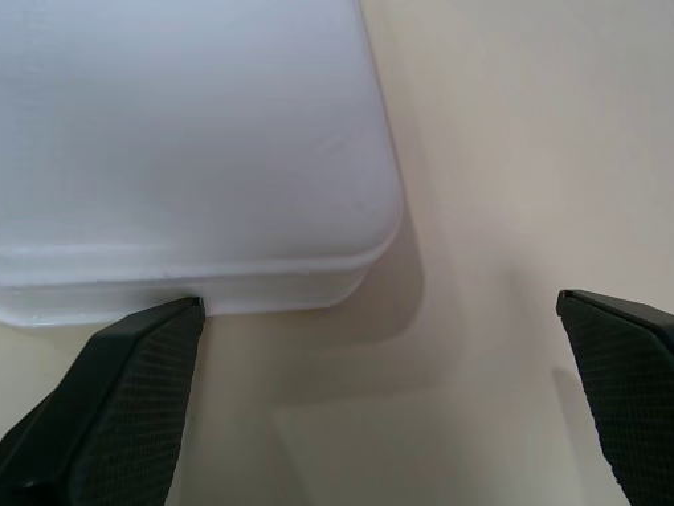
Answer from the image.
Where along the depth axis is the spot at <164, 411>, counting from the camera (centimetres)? The camera is 7.7cm from the spot at <164, 411>.
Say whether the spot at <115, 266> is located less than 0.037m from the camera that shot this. No
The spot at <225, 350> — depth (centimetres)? Close to 10.7cm.
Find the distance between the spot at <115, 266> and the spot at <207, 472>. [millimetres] My estimate is 42mm.
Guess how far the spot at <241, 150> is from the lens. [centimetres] Estimated at 9.3cm.
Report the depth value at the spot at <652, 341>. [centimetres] Estimated at 7.2cm.
